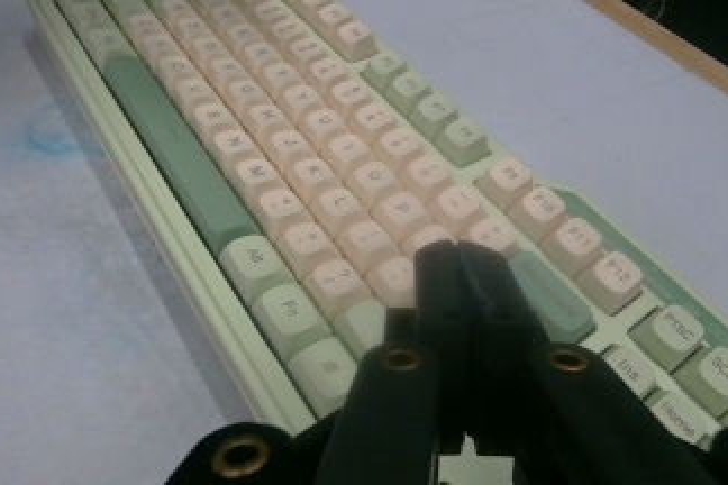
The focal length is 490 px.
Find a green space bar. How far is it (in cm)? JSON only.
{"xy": [214, 209], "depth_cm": 17.1}
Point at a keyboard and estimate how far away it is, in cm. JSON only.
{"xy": [304, 162], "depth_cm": 19.0}
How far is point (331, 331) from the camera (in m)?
0.152
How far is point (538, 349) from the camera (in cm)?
7.6
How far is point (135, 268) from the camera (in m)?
0.183
